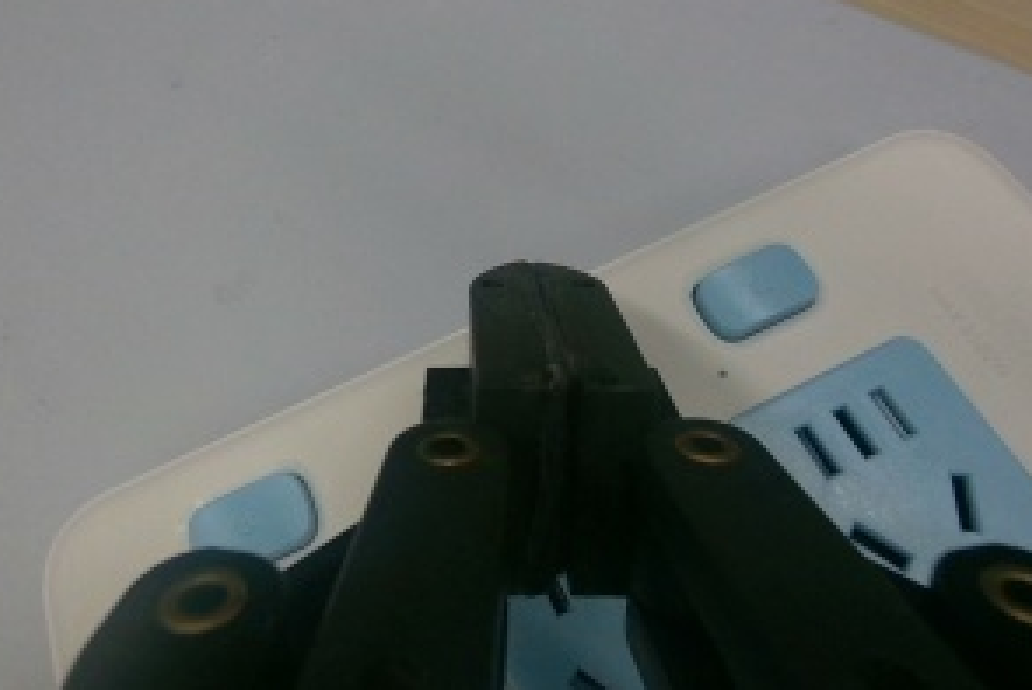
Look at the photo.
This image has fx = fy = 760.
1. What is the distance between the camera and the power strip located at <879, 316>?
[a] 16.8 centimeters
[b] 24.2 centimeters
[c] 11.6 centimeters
c
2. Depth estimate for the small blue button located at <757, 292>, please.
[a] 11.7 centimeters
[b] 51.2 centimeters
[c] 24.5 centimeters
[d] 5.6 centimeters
a
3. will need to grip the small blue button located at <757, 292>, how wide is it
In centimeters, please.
1.1 centimeters
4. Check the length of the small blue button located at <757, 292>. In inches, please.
0.7 inches
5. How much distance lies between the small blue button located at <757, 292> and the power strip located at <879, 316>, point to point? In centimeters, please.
1.9 centimeters
